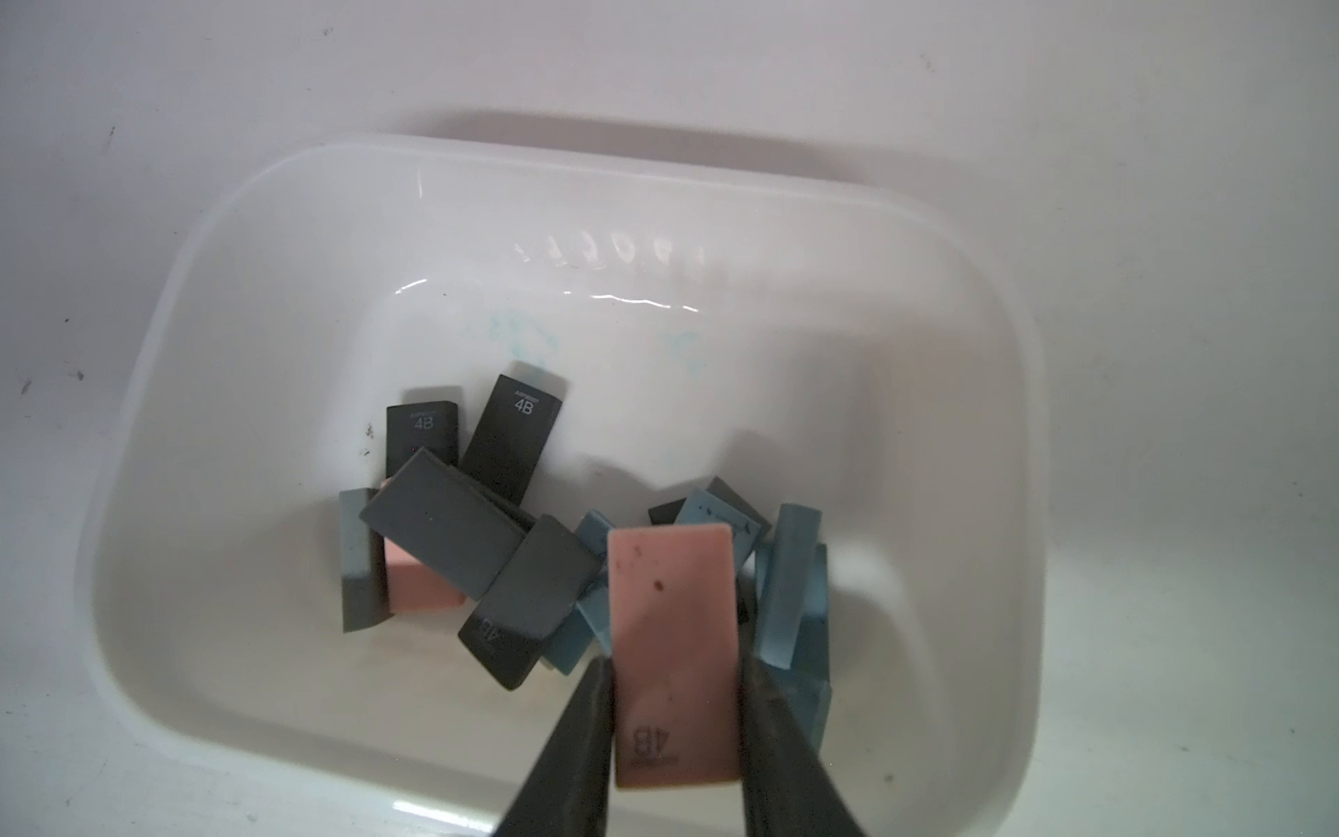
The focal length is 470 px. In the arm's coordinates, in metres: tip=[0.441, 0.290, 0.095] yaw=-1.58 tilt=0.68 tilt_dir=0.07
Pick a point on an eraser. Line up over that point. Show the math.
Eraser: pixel (670, 593)
Going straight down, the gripper lands at: (674, 681)
Offset right in the picture ≈ 0.000 m
Offset up in the picture ≈ 0.016 m
Picture right, in the arm's axes = (cos(yaw), sin(yaw)) = (cos(-1.58), sin(-1.58)) = (-0.009, -1.000)
Picture up, in the arm's axes = (-sin(yaw), cos(yaw)) = (1.000, -0.009)
Move = offset right × picture right + offset up × picture up = 0.000 × (-0.009, -1.000) + 0.016 × (1.000, -0.009) = (0.016, 0.000) m
Target = tip + move = (0.441, 0.290) + (0.016, 0.000) = (0.457, 0.290) m
Length of the move = √(0.016² + 0.000²) = 0.016 m
Lined up to begin with (within 0.02 m)? 0.016 < 0.02, so yes
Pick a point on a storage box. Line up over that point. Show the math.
Storage box: pixel (238, 304)
Going straight down, the gripper lands at: (674, 681)
Offset right in the picture ≈ -0.143 m
Offset up in the picture ≈ 0.092 m
Picture right, in the arm's axes = (cos(yaw), sin(yaw)) = (cos(-1.58), sin(-1.58)) = (-0.009, -1.000)
Picture up, in the arm's axes = (-sin(yaw), cos(yaw)) = (1.000, -0.009)
Move = offset right × picture right + offset up × picture up = -0.143 × (-0.009, -1.000) + 0.092 × (1.000, -0.009) = (0.093, 0.142) m
Target = tip + move = (0.441, 0.290) + (0.093, 0.142) = (0.534, 0.432) m
Length of the move = √(0.093² + 0.142²) = 0.170 m
Lined up to begin with (within 0.02 m)? 0.170 ≥ 0.02, so no
